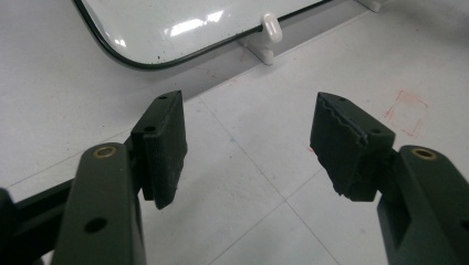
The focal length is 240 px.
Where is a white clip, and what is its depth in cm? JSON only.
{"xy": [258, 42], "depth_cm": 19.1}
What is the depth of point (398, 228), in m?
0.068
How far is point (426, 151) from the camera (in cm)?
7.4
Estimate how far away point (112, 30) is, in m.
0.130
